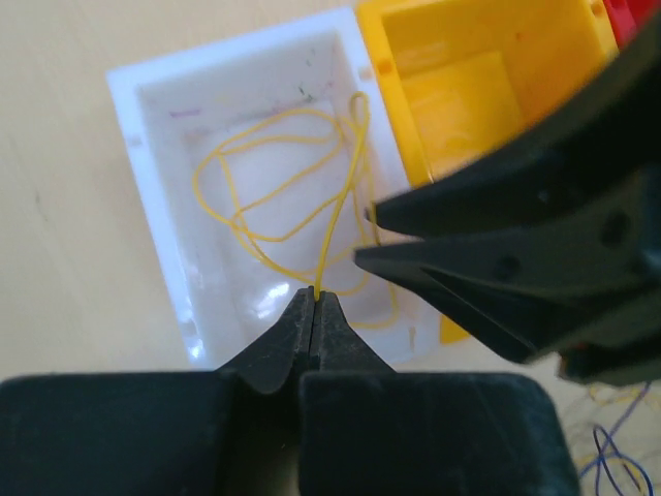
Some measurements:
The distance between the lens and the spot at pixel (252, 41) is 19.0 centimetres.
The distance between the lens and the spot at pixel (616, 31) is 19.8 centimetres.
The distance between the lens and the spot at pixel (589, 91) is 10.8 centimetres.
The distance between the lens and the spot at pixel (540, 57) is 23.6 centimetres.
